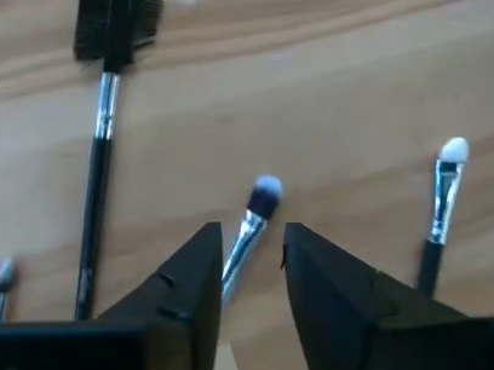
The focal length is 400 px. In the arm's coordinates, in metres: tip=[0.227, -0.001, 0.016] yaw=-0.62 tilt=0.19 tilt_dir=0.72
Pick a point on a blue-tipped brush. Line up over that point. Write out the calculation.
Blue-tipped brush: pixel (253, 213)
Spot straight below the gripper: (248, 207)
Error right in the image ≈ 0.002 m
Error up in the image ≈ -0.002 m
Image right, in the arm's axes = (cos(yaw), sin(yaw)) = (cos(-0.62), sin(-0.62)) = (0.814, -0.581)
Image up, in the arm's axes = (-sin(yaw), cos(yaw)) = (0.581, 0.814)
Move = error right * image right + error up * image up = 0.002 * (0.814, -0.581) + (-0.002) * (0.581, 0.814) = (0.000, -0.003) m
Goal = tip + move = (0.227, -0.001) + (0.000, -0.003) = (0.227, -0.004) m
Length of the move = sqrt(0.000^2 + (-0.003)^2) = 0.003 m
Lined up before moving (within 0.02 m)? 0.003 < 0.02, so yes
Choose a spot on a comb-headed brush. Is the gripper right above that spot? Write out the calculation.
Comb-headed brush: pixel (104, 85)
Spot straight below the gripper: (248, 207)
Error right in the image ≈ -0.048 m
Error up in the image ≈ 0.042 m
Image right, in the arm's axes = (cos(yaw), sin(yaw)) = (cos(-0.62), sin(-0.62)) = (0.814, -0.581)
Image up, in the arm's axes = (-sin(yaw), cos(yaw)) = (0.581, 0.814)
Move = error right * image right + error up * image up = -0.048 * (0.814, -0.581) + 0.042 * (0.581, 0.814) = (-0.015, 0.062) m
Goal = tip + move = (0.227, -0.001) + (-0.015, 0.062) = (0.212, 0.061) m
Length of the move = sqrt((-0.015)^2 + 0.062^2) = 0.064 m
Lined up (within 0.02 m)? 0.064 >= 0.02, so no
